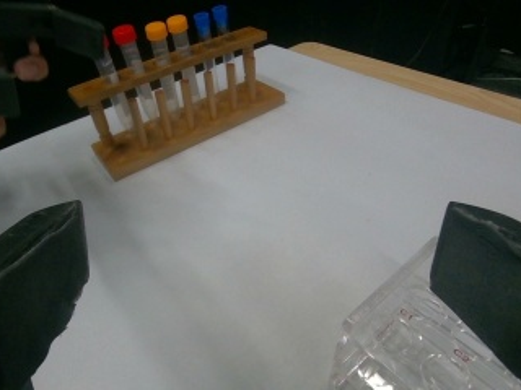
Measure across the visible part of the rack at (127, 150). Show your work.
Real span ≈ 20.6 cm
Edge pixels: (98, 132), (255, 65)
Span in the image = sqrt((255 - 98)^2 + (132 - 65)^2) = 171 px
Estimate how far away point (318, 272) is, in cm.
26.5
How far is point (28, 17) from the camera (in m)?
0.244
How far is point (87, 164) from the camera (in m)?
0.406
